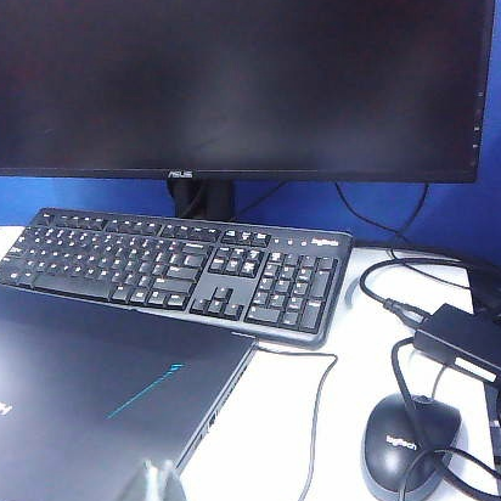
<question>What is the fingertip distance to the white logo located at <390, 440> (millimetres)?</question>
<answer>Estimated at 330 millimetres.</answer>
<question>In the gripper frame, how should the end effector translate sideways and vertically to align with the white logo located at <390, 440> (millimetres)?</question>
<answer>It's 131 millimetres right and 228 millimetres down.</answer>
